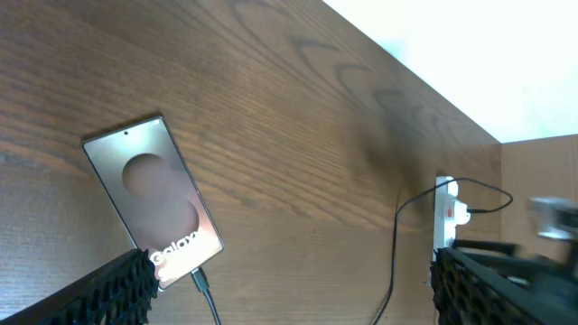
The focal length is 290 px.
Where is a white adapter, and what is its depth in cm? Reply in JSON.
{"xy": [452, 216], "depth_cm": 61.6}
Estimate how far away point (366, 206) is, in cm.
51.6
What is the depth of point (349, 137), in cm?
50.1
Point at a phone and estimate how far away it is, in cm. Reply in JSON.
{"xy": [133, 154], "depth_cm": 28.5}
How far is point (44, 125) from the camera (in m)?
0.252
